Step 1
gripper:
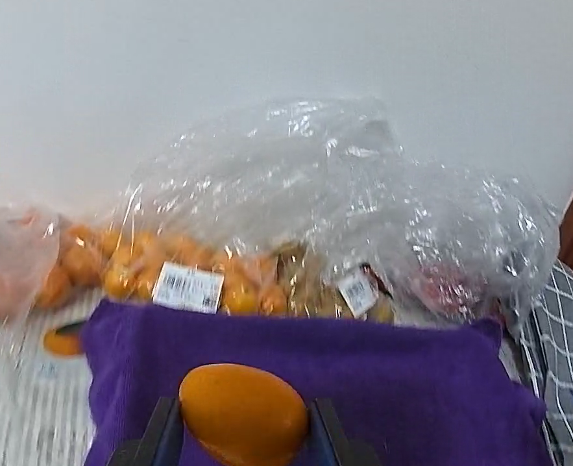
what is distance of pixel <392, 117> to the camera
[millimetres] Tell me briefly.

Roughly 430 millimeters from the viewpoint.

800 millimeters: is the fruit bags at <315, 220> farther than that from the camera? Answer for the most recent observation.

nope

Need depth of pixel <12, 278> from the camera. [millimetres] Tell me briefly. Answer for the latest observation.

Depth: 255 millimeters.

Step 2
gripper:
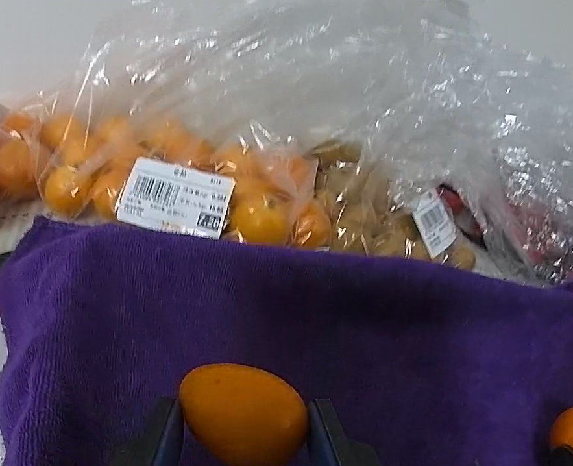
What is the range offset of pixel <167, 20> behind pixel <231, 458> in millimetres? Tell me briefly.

Approximately 109 millimeters.

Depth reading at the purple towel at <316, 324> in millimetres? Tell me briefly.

Depth: 184 millimeters.

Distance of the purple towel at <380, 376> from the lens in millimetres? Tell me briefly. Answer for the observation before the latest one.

Depth: 323 millimeters.

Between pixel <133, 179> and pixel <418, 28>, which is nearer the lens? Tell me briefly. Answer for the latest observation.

Pretty sure it's pixel <133, 179>.

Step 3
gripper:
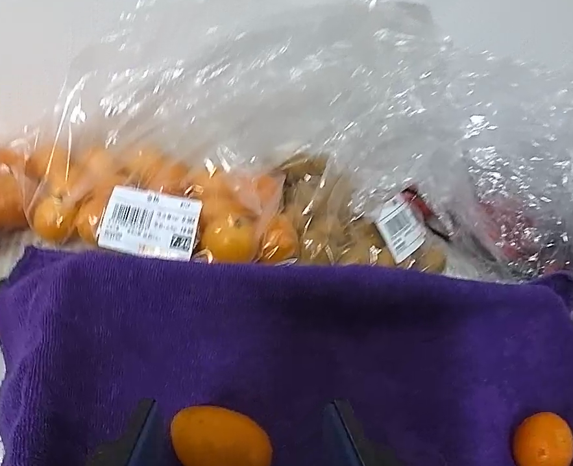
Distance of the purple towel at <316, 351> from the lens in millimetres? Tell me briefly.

Its depth is about 201 millimeters.

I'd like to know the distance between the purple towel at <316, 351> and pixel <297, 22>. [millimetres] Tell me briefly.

It comes to 211 millimeters.

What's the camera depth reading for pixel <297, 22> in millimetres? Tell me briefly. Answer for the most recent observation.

Roughly 248 millimeters.

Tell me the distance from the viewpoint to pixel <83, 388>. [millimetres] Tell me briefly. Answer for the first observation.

Roughly 244 millimeters from the viewpoint.

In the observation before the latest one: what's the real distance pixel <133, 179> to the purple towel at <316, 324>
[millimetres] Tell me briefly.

Around 121 millimeters.

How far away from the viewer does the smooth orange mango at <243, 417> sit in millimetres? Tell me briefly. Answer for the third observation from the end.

Maybe 100 millimeters.

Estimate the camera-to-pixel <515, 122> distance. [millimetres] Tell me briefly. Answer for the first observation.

The depth is 475 millimeters.

